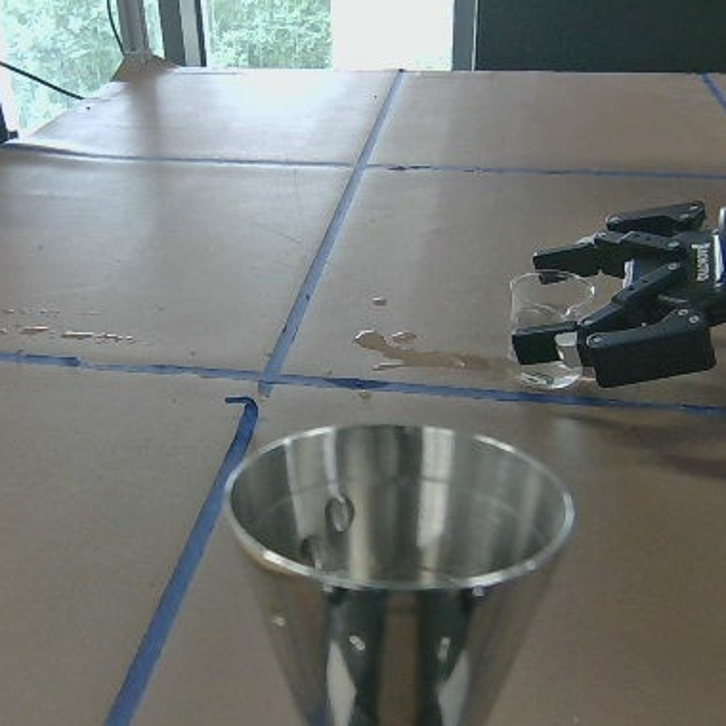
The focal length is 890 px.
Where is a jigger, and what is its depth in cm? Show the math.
Pixel: (419, 642)
Opposite edges: (260, 607), (535, 607)
Size in the image = 535 − 260 = 275 px
True size ≈ 6.0 cm
Distance from the camera = focal length × true size ÷ size in the image = 890 × 6.0 ÷ 275 = 19.4 cm
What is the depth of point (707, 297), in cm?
45.9
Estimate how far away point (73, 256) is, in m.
0.736
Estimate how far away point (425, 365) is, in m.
0.573
